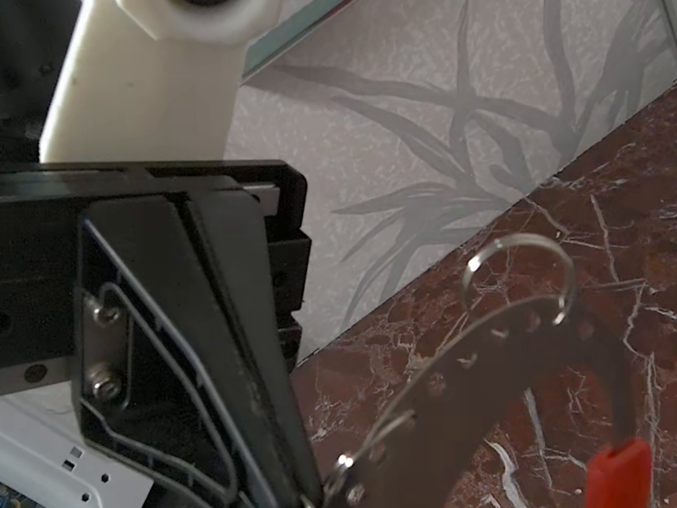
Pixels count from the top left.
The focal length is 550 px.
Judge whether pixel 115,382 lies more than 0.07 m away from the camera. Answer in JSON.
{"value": true}
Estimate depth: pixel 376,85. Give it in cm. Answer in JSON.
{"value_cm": 69.5}
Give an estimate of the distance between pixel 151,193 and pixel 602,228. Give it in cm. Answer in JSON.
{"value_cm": 56.1}
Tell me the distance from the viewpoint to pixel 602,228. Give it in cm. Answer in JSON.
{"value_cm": 59.1}
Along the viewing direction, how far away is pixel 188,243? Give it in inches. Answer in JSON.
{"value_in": 5.1}
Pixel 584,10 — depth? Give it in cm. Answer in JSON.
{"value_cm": 70.5}
